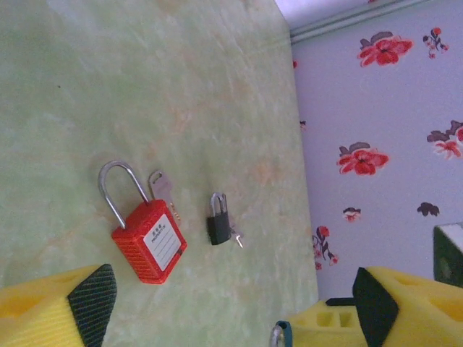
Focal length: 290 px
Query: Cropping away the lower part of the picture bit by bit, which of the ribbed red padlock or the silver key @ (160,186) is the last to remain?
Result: the silver key
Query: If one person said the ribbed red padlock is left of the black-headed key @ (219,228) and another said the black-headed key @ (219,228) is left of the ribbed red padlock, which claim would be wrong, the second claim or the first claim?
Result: the second claim
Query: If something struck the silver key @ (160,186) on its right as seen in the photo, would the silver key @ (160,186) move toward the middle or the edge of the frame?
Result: the edge
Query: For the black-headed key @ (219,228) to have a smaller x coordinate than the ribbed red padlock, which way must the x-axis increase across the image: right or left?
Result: left
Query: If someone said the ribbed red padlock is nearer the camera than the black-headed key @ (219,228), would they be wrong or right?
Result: right
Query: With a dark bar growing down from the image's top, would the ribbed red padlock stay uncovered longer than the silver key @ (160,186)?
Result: yes
